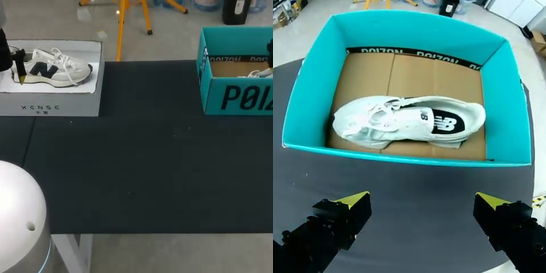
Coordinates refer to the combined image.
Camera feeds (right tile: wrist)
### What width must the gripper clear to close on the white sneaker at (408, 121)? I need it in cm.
7.2 cm

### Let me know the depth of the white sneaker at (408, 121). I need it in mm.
236 mm

